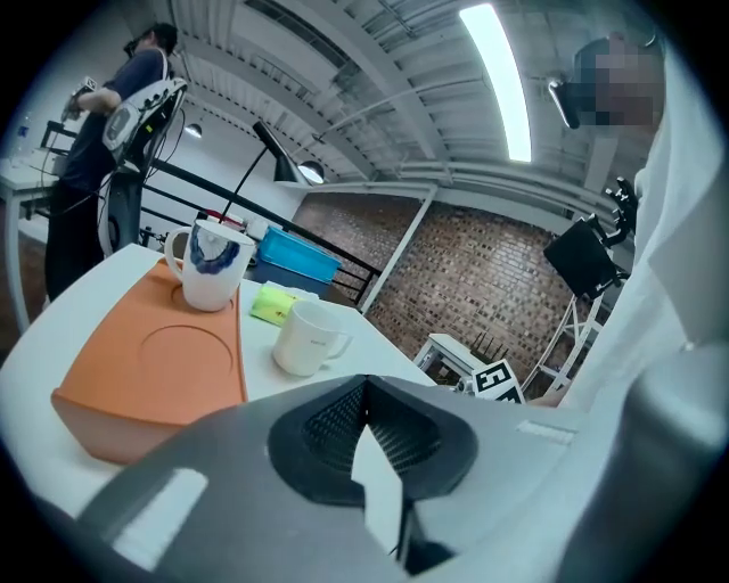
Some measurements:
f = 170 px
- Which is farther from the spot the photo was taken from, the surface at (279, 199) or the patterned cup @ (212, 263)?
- The surface at (279, 199).
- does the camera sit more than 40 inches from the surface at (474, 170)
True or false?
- True.
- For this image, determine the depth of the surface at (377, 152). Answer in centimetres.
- About 278.1 centimetres.
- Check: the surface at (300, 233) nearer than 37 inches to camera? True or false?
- False.
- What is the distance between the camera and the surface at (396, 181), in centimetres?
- About 302.7 centimetres.
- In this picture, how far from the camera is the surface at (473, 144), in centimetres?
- About 157.9 centimetres.
